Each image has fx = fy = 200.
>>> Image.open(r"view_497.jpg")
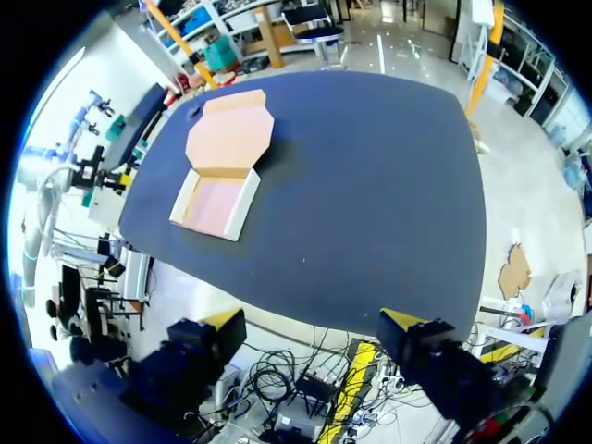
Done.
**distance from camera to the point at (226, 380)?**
~0.775 m

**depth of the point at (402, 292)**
~0.285 m

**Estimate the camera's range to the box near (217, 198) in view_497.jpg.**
~0.401 m

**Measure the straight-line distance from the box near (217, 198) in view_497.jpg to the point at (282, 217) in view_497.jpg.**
~0.172 m

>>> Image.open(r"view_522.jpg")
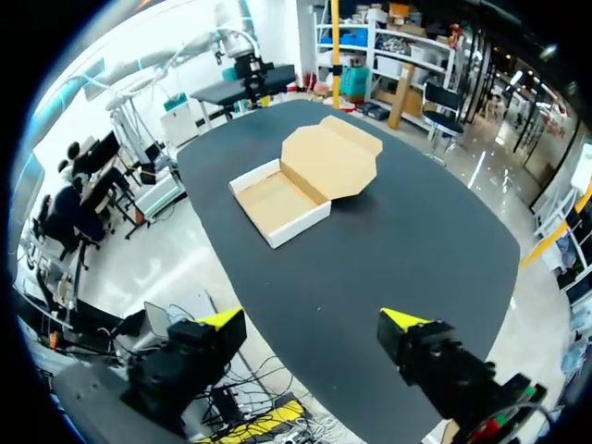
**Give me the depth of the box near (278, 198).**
~0.439 m

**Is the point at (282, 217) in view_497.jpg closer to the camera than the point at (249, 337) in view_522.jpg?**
Yes

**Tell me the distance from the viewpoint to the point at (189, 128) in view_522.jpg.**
~2.104 m

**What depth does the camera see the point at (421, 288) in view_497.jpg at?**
~0.279 m

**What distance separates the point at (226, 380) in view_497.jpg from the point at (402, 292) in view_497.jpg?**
~1.041 m

